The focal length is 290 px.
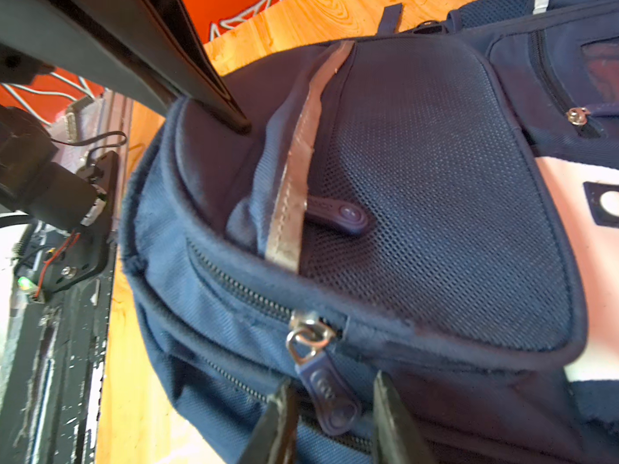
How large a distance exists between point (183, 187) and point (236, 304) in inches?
1.44

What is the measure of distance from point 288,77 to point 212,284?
116mm

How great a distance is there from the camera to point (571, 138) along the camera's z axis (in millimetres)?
157

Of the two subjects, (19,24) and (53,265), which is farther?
(53,265)

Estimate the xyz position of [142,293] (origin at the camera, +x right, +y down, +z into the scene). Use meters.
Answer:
(-0.058, 0.020, 0.109)

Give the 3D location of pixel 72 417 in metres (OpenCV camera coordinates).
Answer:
(-0.208, 0.154, 0.287)

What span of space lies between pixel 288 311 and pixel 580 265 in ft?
0.42

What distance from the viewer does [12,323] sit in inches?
14.71

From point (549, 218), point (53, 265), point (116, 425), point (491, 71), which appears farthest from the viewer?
point (53, 265)

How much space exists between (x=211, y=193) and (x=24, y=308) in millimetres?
426

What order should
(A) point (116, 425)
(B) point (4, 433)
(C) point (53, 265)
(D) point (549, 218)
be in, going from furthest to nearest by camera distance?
(C) point (53, 265) → (B) point (4, 433) → (A) point (116, 425) → (D) point (549, 218)

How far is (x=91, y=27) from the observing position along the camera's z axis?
0.10 metres

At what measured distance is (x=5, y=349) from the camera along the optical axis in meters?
0.36

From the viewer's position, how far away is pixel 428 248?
0.333 feet

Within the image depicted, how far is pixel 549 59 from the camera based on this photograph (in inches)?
7.65

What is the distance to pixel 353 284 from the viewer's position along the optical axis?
86 mm

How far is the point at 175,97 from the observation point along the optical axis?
0.366 ft

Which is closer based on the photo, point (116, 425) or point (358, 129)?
point (358, 129)

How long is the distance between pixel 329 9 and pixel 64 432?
573 millimetres

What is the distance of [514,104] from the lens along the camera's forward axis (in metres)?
0.18

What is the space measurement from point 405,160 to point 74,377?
14.05 inches

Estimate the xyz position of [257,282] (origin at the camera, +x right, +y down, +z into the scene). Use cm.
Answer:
(-1.3, 1.2, 8.0)

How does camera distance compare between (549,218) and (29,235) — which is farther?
(29,235)
